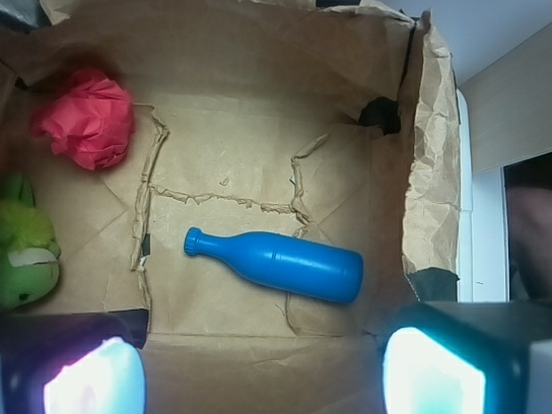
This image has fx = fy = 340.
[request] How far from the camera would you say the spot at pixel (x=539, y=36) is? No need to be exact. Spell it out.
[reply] twenty centimetres
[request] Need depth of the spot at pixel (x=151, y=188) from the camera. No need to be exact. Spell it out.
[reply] twenty-two centimetres
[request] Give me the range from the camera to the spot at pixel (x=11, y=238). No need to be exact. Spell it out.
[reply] seventeen centimetres
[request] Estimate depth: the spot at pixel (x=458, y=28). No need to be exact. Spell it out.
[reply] twenty-one centimetres
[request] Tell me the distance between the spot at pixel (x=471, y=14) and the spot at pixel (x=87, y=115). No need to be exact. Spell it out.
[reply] twenty-three centimetres
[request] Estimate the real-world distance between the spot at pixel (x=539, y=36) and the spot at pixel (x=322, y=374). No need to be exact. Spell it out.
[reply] twenty-five centimetres
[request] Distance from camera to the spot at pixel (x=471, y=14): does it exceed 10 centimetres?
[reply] yes
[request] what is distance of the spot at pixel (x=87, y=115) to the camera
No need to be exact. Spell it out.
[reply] seventeen centimetres
